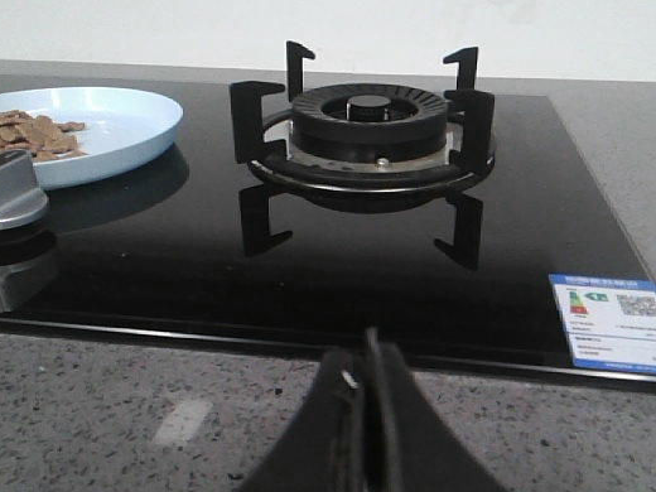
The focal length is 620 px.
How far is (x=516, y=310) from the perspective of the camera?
25.8 centimetres

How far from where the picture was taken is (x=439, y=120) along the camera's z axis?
408 mm

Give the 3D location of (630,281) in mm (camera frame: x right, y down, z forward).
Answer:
(136, 16, 277)

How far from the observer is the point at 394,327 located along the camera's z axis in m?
0.25

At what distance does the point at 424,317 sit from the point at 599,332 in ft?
0.23

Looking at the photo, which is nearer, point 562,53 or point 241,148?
point 241,148

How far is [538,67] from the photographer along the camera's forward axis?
66.9 centimetres

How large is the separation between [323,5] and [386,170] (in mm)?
366

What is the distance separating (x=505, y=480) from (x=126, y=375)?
0.455 feet

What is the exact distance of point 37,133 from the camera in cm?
44.4

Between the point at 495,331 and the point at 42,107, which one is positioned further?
the point at 42,107

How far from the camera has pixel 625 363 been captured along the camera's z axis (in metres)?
0.23

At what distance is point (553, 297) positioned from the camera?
26.7 centimetres

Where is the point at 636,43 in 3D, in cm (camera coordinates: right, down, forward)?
(32.4, -21.3, 64.1)

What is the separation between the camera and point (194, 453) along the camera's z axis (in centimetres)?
20.3

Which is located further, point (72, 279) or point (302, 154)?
point (302, 154)

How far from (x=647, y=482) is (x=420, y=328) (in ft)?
0.30
